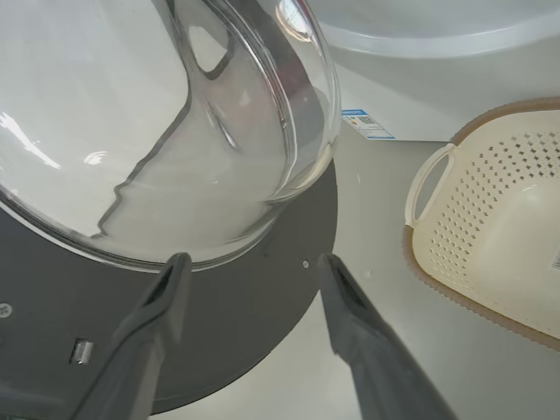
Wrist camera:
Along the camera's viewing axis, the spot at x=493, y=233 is 16.1 inches out.
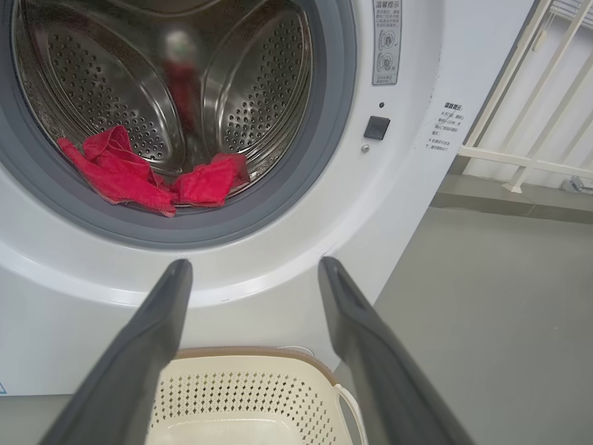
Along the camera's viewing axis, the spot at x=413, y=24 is 10.7 inches out.
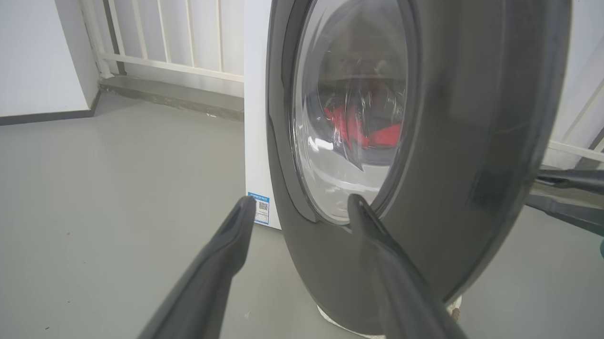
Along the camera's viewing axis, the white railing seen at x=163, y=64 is 47.6 inches out.
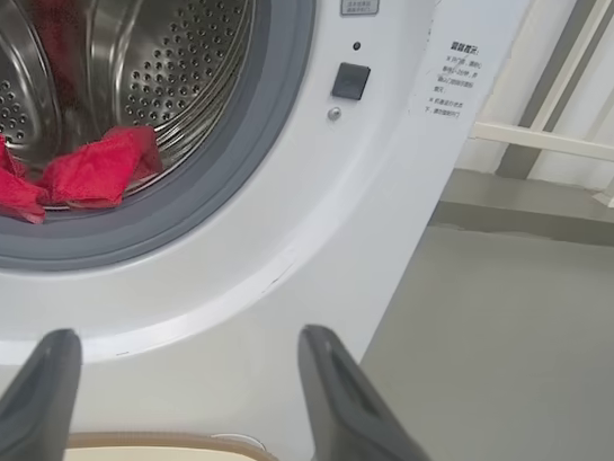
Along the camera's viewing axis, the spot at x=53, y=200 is 15.3 inches out.
